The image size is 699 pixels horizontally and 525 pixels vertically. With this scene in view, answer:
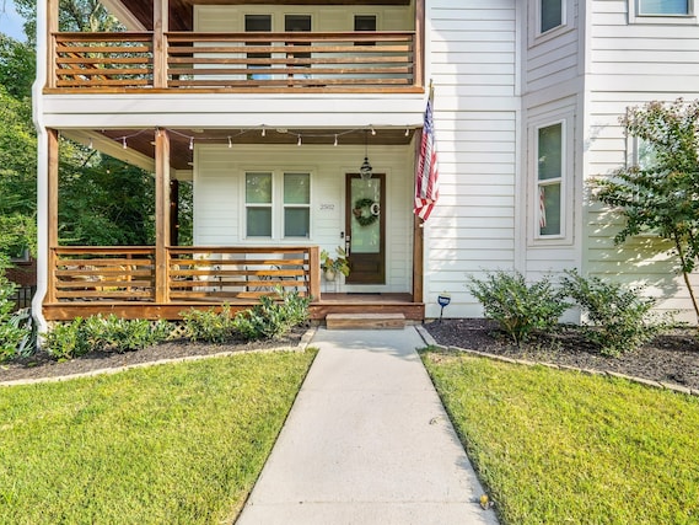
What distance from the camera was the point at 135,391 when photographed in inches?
147

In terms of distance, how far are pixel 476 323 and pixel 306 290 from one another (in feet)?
9.30

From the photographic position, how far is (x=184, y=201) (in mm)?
15519

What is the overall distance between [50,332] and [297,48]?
535 cm

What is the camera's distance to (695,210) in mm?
4281

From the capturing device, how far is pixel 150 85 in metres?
6.11

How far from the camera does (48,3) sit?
5968 millimetres

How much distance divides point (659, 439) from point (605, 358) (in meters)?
1.87

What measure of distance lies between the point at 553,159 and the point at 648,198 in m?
1.53

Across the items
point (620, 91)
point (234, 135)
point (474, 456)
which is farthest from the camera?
point (234, 135)

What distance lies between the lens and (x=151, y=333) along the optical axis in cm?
533

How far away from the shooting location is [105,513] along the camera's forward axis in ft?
6.72

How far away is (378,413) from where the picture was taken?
311 centimetres

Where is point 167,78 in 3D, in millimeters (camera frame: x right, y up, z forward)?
(-2900, 2948, 6142)

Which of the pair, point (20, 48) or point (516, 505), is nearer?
point (516, 505)

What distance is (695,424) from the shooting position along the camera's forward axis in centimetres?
281

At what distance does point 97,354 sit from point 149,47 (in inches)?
186

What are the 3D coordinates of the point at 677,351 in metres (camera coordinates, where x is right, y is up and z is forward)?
(4.08, -1.10, 4.55)

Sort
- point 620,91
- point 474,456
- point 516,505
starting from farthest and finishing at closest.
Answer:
point 620,91, point 474,456, point 516,505

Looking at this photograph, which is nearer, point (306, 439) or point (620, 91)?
point (306, 439)

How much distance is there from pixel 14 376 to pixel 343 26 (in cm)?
799

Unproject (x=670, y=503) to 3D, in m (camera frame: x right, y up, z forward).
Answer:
(1.75, -1.31, 2.00)

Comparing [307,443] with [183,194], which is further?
[183,194]
